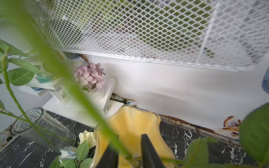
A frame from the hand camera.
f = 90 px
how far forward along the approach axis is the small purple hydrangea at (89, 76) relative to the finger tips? 18.0 centimetres.
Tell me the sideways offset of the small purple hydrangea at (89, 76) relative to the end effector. 12.0 centimetres to the left.
